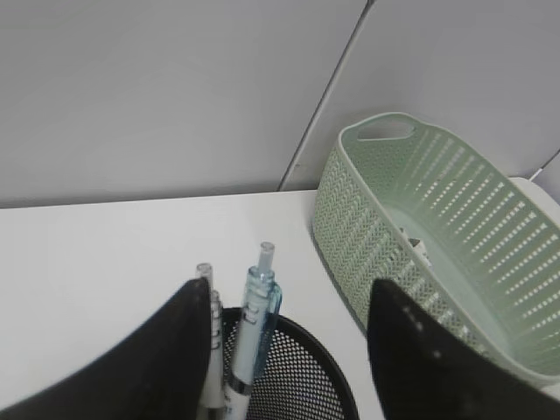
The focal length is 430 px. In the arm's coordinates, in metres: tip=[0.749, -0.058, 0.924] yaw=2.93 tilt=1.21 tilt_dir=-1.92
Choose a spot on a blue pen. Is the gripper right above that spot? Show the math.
Blue pen: pixel (255, 318)
Where the gripper would land: (223, 400)
Gap right in the image ≈ 0.001 m
Gap up in the image ≈ 0.016 m
Image right, in the arm's axes = (cos(yaw), sin(yaw)) = (cos(2.93), sin(2.93)) = (-0.978, 0.210)
Image up, in the arm's axes = (-sin(yaw), cos(yaw)) = (-0.210, -0.978)
Move = gap right · image right + gap up · image up = 0.001 · (-0.978, 0.210) + 0.016 · (-0.210, -0.978) = (-0.004, -0.015) m
New position = tip + move = (0.749, -0.058) + (-0.004, -0.015) = (0.745, -0.073) m
Length of the move = √((-0.004)² + (-0.015)²) = 0.016 m
Lined up (within 0.02 m)? 0.016 < 0.02, so yes
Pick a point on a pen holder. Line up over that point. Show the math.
Pen holder: pixel (325, 372)
Where the gripper would land: (223, 400)
Gap right in the image ≈ 0.039 m
Gap up in the image ≈ 0.013 m
Image right, in the arm's axes = (cos(yaw), sin(yaw)) = (cos(2.93), sin(2.93)) = (-0.978, 0.210)
Image up, in the arm's axes = (-sin(yaw), cos(yaw)) = (-0.210, -0.978)
Move = gap right · image right + gap up · image up = 0.039 · (-0.978, 0.210) + 0.013 · (-0.210, -0.978) = (-0.041, -0.005) m
New position = tip + move = (0.749, -0.058) + (-0.041, -0.005) = (0.708, -0.063) m
Length of the move = √((-0.041)² + (-0.005)²) = 0.041 m
Lined up before the move (within 0.02 m)? 0.041 ≥ 0.02, so no
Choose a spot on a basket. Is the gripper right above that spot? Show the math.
Basket: pixel (412, 210)
Where the gripper would land: (223, 400)
Gap right in the image ≈ 0.182 m
Gap up in the image ≈ 0.228 m
Image right, in the arm's axes = (cos(yaw), sin(yaw)) = (cos(2.93), sin(2.93)) = (-0.978, 0.210)
Image up, in the arm's axes = (-sin(yaw), cos(yaw)) = (-0.210, -0.978)
Move = gap right · image right + gap up · image up = 0.182 · (-0.978, 0.210) + 0.228 · (-0.210, -0.978) = (-0.226, -0.185) m
New position = tip + move = (0.749, -0.058) + (-0.226, -0.185) = (0.523, -0.243) m
Length of the move = √((-0.226)² + (-0.185)²) = 0.292 m
Lined up (within 0.02 m)? 0.292 ≥ 0.02, so no
